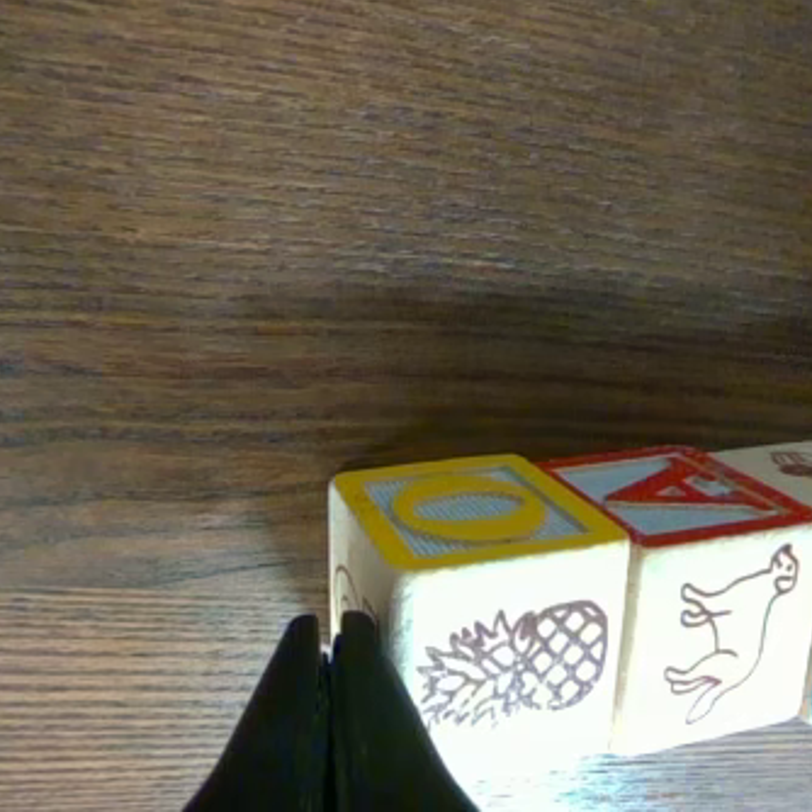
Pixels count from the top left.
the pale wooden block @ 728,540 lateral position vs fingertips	Right by 5 cm.
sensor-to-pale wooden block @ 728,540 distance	10 cm.
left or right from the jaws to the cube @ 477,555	Right.
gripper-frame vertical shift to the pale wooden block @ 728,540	Up by 1 cm.
